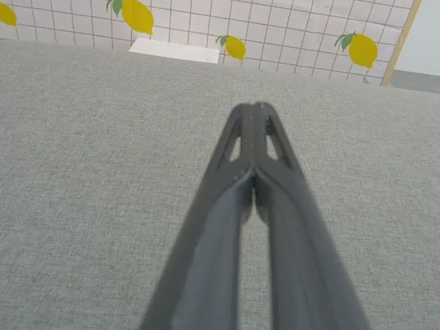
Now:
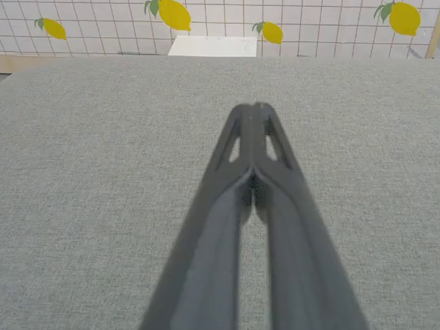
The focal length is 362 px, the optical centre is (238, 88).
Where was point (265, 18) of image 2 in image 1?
[230, 32]
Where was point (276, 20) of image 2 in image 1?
[241, 35]
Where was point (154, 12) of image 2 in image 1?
[117, 10]
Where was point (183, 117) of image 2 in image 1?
[138, 112]
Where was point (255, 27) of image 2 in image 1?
[219, 39]
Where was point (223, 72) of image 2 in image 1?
[185, 74]
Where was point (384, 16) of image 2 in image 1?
[344, 46]
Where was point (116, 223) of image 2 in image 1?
[50, 216]
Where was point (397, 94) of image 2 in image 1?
[356, 114]
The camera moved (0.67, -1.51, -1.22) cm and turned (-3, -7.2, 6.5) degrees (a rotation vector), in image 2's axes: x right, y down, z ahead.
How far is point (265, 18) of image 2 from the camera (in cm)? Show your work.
Same point in image 1: (230, 32)
Lens distortion: small
Corrected for the turn = (230, 32) rotated by (3, 7.2, -6.5) degrees = (268, 11)
Parallax in y = 11 - 18 = -7 px, too small to triangulate
Estimated depth ~ 92.8 cm
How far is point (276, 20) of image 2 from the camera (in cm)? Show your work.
Same point in image 1: (241, 35)
Lens distortion: small
Corrected for the turn = (241, 35) rotated by (3, 7.2, -6.5) degrees = (280, 12)
Parallax in y = 12 - 20 = -8 px, too small to triangulate
Estimated depth ~ 92.9 cm
